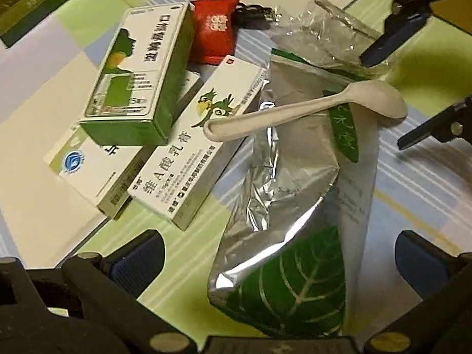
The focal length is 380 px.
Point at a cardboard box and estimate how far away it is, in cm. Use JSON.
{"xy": [182, 171], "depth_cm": 23.4}
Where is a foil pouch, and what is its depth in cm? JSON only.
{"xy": [286, 265], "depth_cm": 18.2}
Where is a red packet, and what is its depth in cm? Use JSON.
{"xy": [213, 41], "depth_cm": 30.4}
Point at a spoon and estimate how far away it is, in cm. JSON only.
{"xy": [376, 95], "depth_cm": 24.1}
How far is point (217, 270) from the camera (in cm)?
18.4
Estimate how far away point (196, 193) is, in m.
0.236
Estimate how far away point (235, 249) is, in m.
0.189
